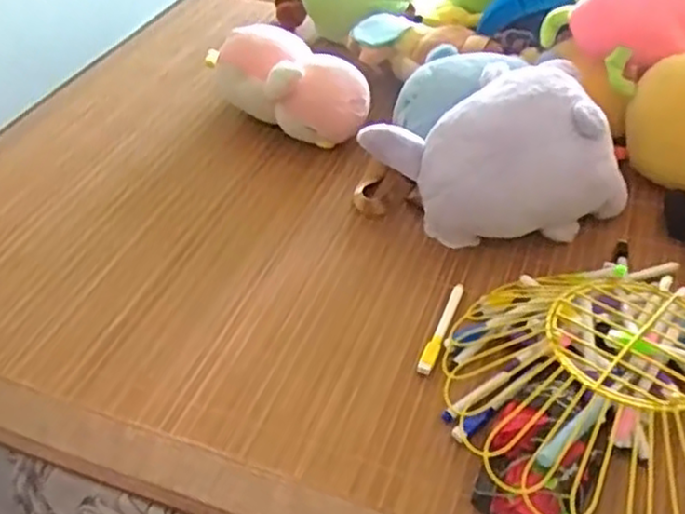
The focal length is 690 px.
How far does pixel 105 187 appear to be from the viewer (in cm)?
84.9

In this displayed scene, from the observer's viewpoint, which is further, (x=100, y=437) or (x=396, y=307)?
(x=396, y=307)

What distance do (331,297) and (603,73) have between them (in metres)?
0.408

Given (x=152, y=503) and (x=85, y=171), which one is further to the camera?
(x=85, y=171)

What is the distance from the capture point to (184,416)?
1.967ft

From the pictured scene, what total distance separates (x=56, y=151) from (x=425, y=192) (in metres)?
0.502

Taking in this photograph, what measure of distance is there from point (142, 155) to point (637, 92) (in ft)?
1.965

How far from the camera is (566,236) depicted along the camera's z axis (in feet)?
2.449

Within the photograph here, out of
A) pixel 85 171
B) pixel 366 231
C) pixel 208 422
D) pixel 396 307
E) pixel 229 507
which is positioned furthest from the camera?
pixel 85 171

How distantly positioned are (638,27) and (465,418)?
485 mm

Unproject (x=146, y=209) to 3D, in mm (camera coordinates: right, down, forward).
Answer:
(-229, -55, 813)

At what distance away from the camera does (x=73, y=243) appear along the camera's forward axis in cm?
77.6

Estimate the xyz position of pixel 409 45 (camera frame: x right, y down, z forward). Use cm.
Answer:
(9.0, -28.4, 93.1)

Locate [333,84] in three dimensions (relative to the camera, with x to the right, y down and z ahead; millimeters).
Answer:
(-11, -207, 831)

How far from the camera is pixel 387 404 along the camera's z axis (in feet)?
1.955

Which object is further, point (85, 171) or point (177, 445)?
point (85, 171)

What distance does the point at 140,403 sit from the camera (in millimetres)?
612

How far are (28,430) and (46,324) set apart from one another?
123mm

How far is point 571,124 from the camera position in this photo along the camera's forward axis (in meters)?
0.672

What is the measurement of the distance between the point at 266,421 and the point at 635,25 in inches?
22.78

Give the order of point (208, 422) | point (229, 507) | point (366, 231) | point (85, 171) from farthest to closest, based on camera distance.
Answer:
point (85, 171), point (366, 231), point (208, 422), point (229, 507)

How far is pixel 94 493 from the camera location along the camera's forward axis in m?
0.575

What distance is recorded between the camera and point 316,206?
80.5cm
